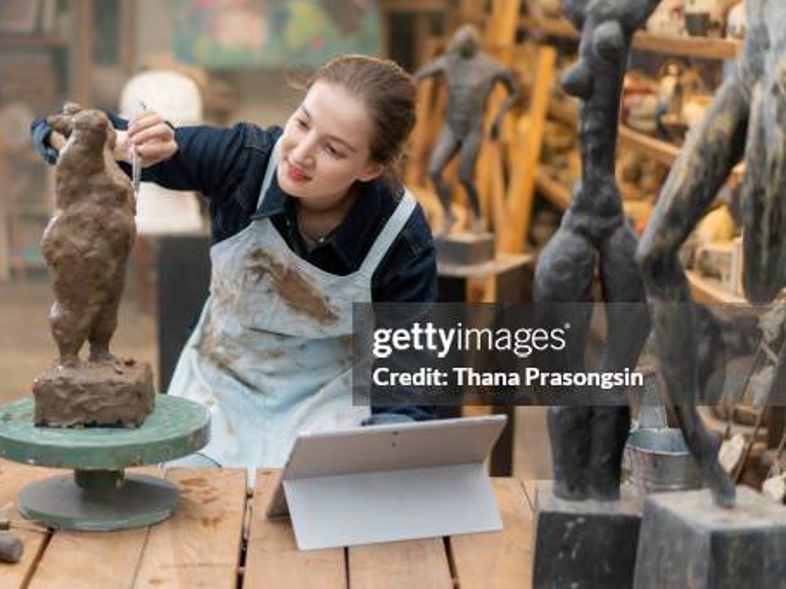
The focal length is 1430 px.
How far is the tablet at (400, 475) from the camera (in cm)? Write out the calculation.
Edges: (270, 502), (490, 478)
Actual size: about 33.0 cm
Size in pixels = sqrt((490 - 270)^2 + (502 - 478)^2) = 221 px
Distance from the camera = focal length * actual size / size in pixels = 1430 * 33.0 / 221 = 213.5 cm
